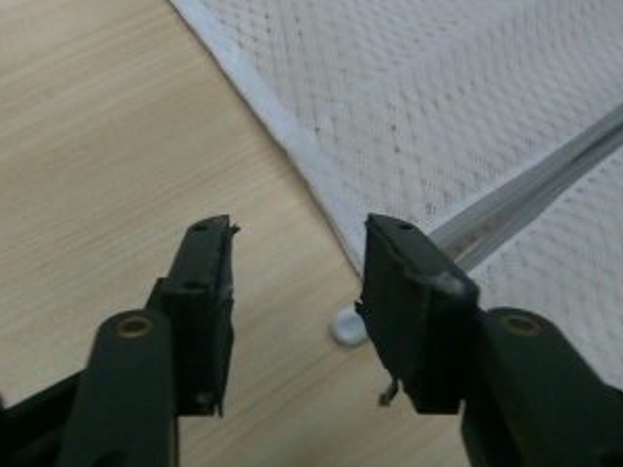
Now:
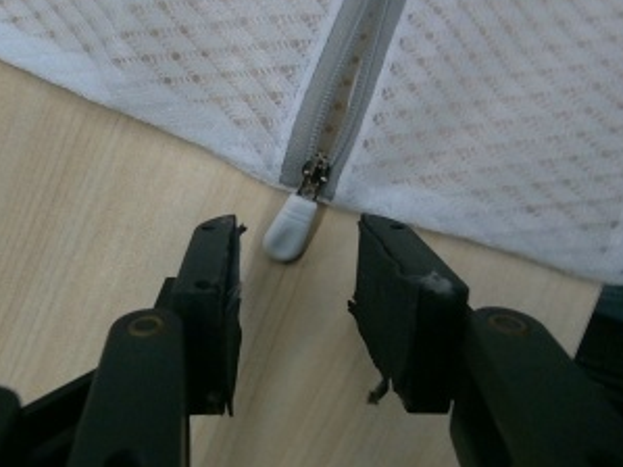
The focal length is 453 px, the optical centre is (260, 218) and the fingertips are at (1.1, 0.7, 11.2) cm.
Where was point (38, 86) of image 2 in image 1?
[243, 111]
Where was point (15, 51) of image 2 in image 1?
[247, 84]
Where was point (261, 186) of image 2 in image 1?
[356, 277]
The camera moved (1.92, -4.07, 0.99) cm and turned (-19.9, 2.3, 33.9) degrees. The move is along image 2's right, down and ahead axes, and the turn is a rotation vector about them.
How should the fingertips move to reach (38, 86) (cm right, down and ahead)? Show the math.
In image 1: (243, 111)
Lens distortion: small
Without the rotation = (243, 111) rotated by (19.9, -2.3, -33.9) degrees = (106, -29)
Parallax in y = -29 - 86 = -115 px
Pixels from centre = -29 - 218 = -247 px
Depth = (focal length × move down - pixels from centre × move ahead) / parallax = (453 × (-4.07) - (-247) × 0.99) / (-115) = (-1843.71 - (-244.53)) / (-115) = -1599.18 / (-115) = 13.9 cm
Right of the camera = (x - centre x) × depth / focal length = (38 - 260) × 13.9 / 453 = -6.8 cm
Down from the camera = (y - centre y) × depth / focal length = (86 - 218) × 13.9 / 453 = -4.1 cm
From the fingertips = (right, down, depth) - fingertips = (-6.8, -4.1, 13.9) - (1.1, 0.7, 11.2) = (-7.9, -4.8, 2.7) cm
Would the fingertips close on that exact spot? no
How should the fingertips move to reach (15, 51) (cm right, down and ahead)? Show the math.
In image 1: (247, 84)
Lens distortion: small
Without the rotation = (247, 84) rotated by (19.9, -2.3, -33.9) degrees = (89, -62)
Parallax in y = -62 - 51 = -113 px
Pixels from centre = -62 - 218 = -280 px
Depth = (focal length × move down - pixels from centre × move ahead) / parallax = (453 × (-4.07) - (-280) × 0.99) / (-113) = (-1843.71 - (-277.2)) / (-113) = -1566.51 / (-113) = 13.9 cm
Right of the camera = (x - centre x) × depth / focal length = (15 - 260) × 13.9 / 453 = -7.5 cm
Down from the camera = (y - centre y) × depth / focal length = (51 - 218) × 13.9 / 453 = -5.1 cm
From the fingertips = (right, down, depth) - fingertips = (-7.5, -5.1, 13.9) - (1.1, 0.7, 11.2) = (-8.6, -5.8, 2.7) cm
Would the fingertips close on that exact spot? no
